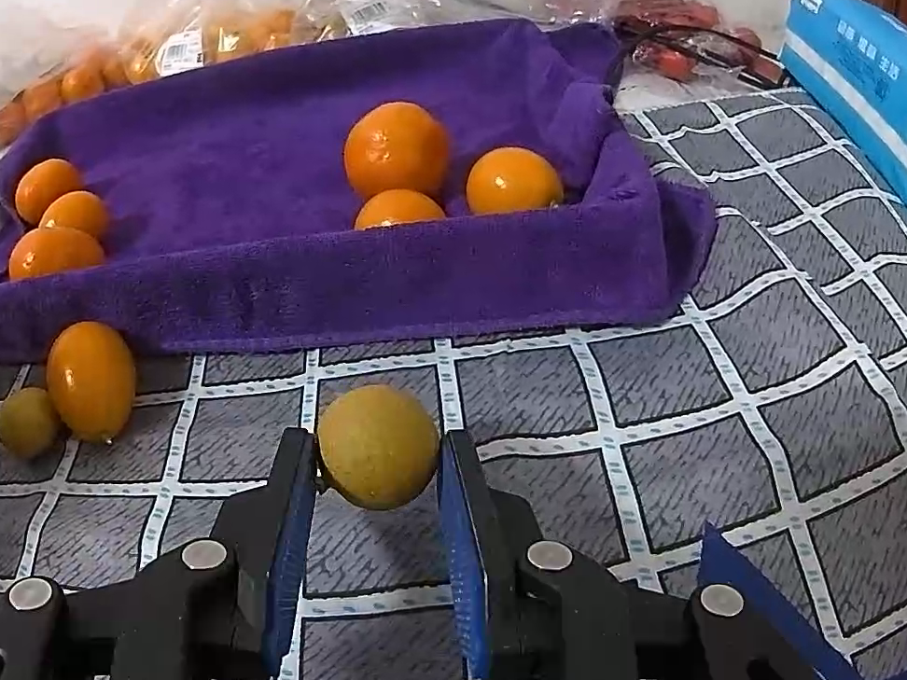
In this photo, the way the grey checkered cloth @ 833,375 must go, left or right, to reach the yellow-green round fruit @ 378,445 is left.
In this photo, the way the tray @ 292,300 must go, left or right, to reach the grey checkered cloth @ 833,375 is right.
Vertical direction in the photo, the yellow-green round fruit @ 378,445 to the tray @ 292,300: up.
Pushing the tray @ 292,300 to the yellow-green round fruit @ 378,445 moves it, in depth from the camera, closer
